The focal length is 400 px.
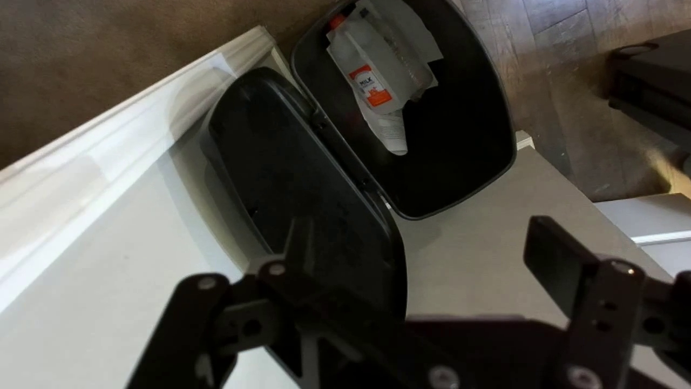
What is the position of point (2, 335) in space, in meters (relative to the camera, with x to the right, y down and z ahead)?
(-0.199, 0.080, 0.228)

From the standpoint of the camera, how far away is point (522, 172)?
1.11m

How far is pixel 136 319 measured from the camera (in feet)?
1.05

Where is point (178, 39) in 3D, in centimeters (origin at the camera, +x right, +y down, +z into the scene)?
(-47.8, -44.2, 112.4)

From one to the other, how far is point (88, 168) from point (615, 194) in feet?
5.15

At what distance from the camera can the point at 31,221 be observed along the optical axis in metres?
0.26

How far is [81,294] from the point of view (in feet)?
0.93

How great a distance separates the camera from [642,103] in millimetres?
1054

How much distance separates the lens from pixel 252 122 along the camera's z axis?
21.42 inches

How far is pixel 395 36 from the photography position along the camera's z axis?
3.168 ft

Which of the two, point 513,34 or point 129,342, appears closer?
point 129,342

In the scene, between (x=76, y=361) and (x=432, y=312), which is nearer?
(x=76, y=361)

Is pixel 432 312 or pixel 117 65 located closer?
pixel 432 312

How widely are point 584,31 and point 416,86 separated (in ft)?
1.81

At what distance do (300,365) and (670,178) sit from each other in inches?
66.45

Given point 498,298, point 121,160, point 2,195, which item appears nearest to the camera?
point 2,195

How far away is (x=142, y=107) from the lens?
1.406ft

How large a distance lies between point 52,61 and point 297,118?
96.0 centimetres

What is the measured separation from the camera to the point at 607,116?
1.25 m

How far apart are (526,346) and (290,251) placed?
0.235 feet

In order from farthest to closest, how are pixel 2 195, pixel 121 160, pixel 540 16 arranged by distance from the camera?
pixel 540 16, pixel 121 160, pixel 2 195

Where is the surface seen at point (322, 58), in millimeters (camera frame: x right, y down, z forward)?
(-55, -300, 866)

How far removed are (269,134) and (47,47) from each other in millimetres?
988
